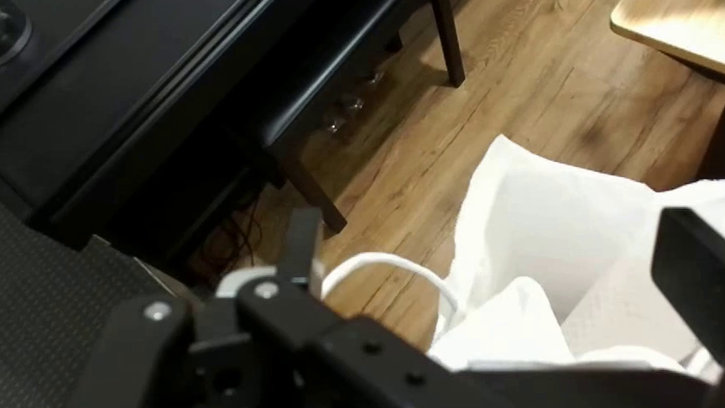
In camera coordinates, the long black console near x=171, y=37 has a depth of 3.4 ft.
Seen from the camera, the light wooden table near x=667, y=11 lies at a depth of 2.5 ft.
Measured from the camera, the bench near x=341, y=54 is 4.0 ft away.
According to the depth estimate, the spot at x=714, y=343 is 0.4 ft from the camera.
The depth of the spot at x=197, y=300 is 5.3 ft.
